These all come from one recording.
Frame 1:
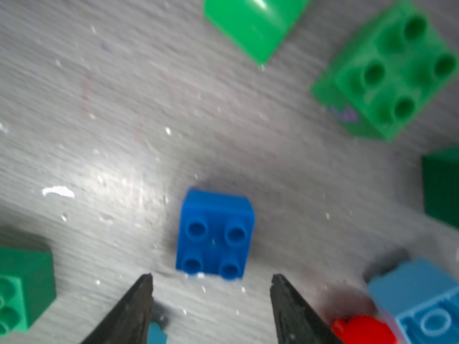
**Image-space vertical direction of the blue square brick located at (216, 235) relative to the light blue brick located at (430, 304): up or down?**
up

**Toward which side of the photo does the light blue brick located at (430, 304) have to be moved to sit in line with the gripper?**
left

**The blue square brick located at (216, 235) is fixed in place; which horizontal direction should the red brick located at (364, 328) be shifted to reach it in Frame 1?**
left

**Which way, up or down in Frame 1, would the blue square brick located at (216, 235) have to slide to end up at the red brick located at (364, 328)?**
down

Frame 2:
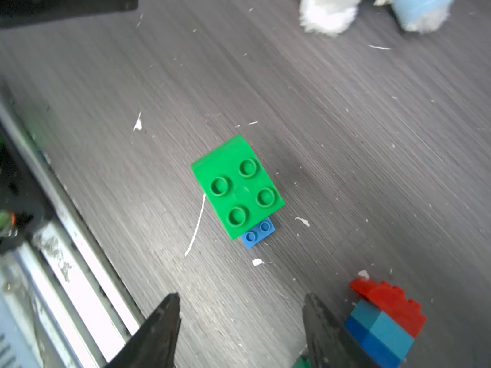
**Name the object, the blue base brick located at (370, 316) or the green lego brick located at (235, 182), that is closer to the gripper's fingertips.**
the green lego brick

